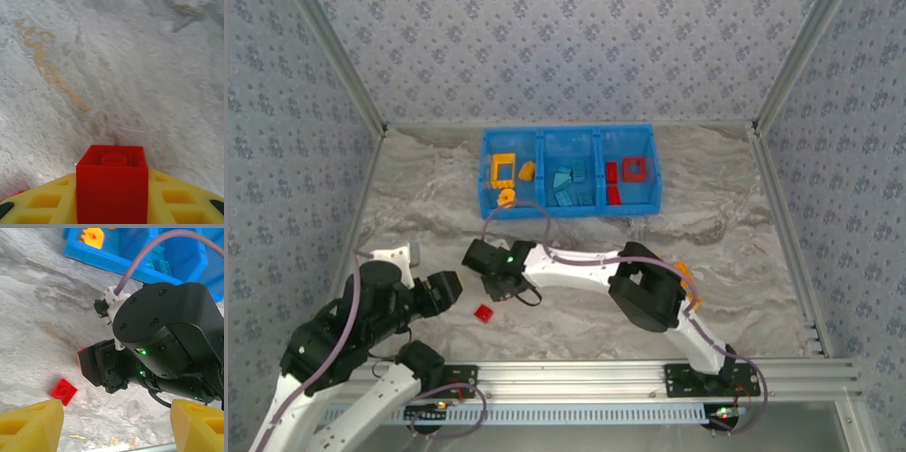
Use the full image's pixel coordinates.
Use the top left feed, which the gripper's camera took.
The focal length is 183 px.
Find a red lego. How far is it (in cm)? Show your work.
Pixel: (112, 184)
Edges: (76, 184), (148, 184)
Size in the image = 148 - 76 = 72 px
Real size ~ 2.9 cm
Depth = focal length * real size / size in the image = 183 * 2.9 / 72 = 7.4 cm
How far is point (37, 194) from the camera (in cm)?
6.9
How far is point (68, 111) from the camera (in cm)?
11.4
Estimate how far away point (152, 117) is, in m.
0.11
